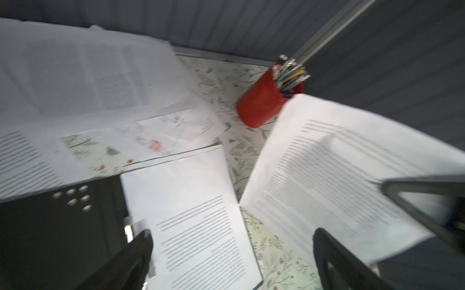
The lateral correction needed for the red pen pot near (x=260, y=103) is to the right.
Measured from the fingertips, the white sheet near (x=335, y=148) is 17.6 centimeters away.
The axial distance from the jaws to the red pen pot is 34.8 centimeters.
